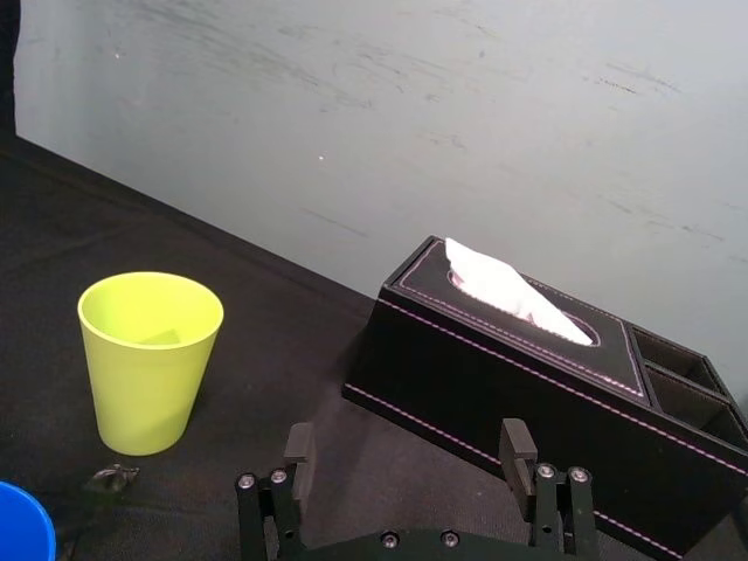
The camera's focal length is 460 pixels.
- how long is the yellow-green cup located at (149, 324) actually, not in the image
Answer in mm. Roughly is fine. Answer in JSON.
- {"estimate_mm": 93}
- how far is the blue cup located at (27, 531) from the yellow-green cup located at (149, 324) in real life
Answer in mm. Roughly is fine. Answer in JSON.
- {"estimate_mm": 132}
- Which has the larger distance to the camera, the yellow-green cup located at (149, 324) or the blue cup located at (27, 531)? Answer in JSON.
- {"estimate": "yellow-green cup"}
